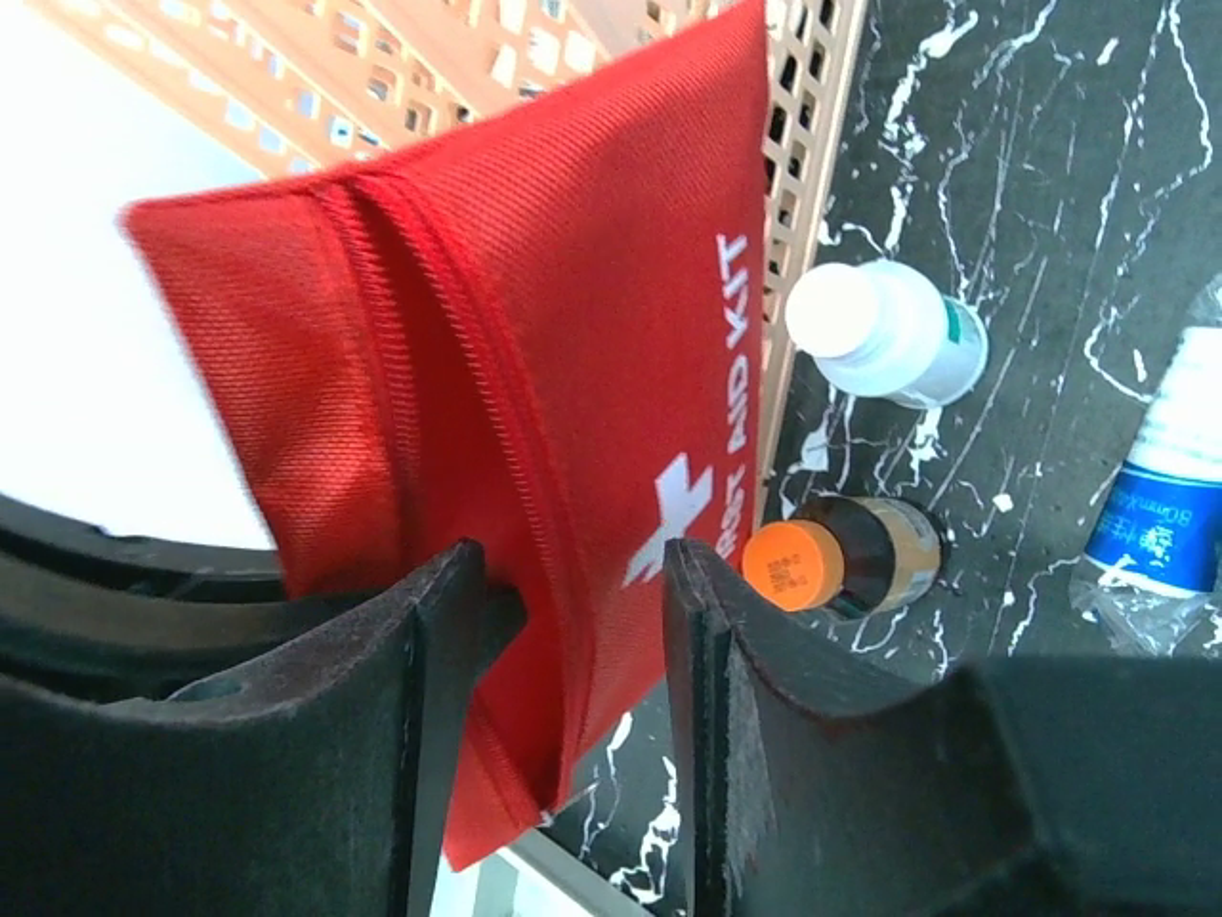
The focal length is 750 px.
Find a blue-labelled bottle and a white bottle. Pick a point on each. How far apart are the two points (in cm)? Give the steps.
Blue-labelled bottle: at (1148, 568), depth: about 23.1 cm
White bottle: at (884, 335), depth: about 23.0 cm
Difference in the image plane: about 11.0 cm
Depth difference = 23.1 - 23.0 = 0.1 cm
Straight-line distance = sqrt(difference in the image plane^2 + depth difference^2) = sqrt(11.0^2 + 0.1^2) = 11.0 cm
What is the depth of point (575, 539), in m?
0.138
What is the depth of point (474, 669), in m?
0.141
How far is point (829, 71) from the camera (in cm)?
32.0
